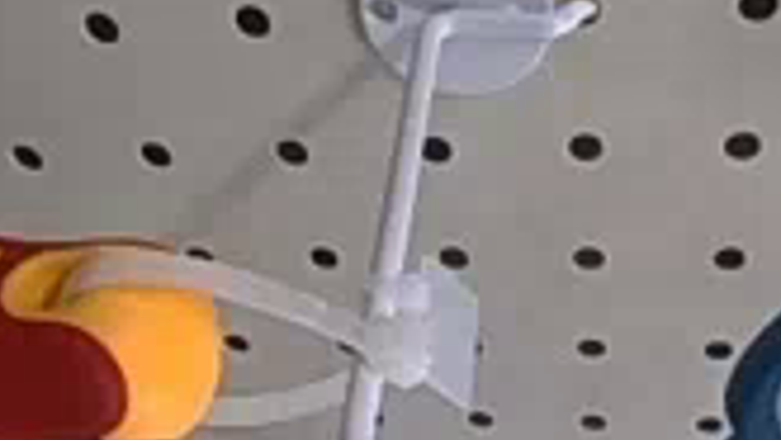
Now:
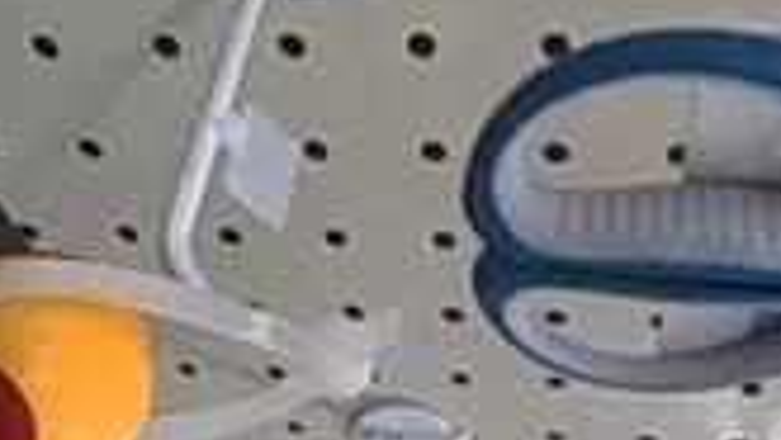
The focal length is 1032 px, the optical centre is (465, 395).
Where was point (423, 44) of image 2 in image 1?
[588, 146]
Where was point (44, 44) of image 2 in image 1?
[156, 152]
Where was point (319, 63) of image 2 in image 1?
[466, 168]
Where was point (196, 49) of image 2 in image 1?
[327, 157]
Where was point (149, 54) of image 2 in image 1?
[272, 162]
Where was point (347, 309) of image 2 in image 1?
[475, 417]
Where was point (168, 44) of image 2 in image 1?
[294, 151]
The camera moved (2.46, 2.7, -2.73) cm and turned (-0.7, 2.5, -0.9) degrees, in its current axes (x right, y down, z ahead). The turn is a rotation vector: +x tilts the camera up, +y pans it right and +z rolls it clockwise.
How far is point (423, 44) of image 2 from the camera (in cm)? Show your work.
Match in image 1: (588, 146)
Lens distortion: small
With the camera's turn undone = (588, 146) rotated by (0.7, -2.5, 0.9) degrees = (547, 135)
Shift in x = 547 - 423 = 124 px
Pixels from centre = 547 - 465 = 82 px
Depth = (focal length * move right - pixels from centre * move ahead) / shift = (1032 * 2.46 - 82 * (-2.73)) / 124 = (2538.72 - (-223.86)) / 124 = 2762.58 / 124 = 22.3 cm
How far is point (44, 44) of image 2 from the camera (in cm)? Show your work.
Match in image 1: (156, 152)
Lens distortion: small
With the camera's turn undone = (156, 152) rotated by (0.7, -2.5, 0.9) degrees = (109, 130)
Shift in y = 130 - 44 = 86 px
Pixels from centre = 130 - 395 = -265 px
Depth = (focal length * move down - pixels from centre * move ahead) / shift = (1032 * 2.7 - (-265) * (-2.73)) / 86 = (2786.4 - 723.45) / 86 = 2062.95 / 86 = 24.0 cm
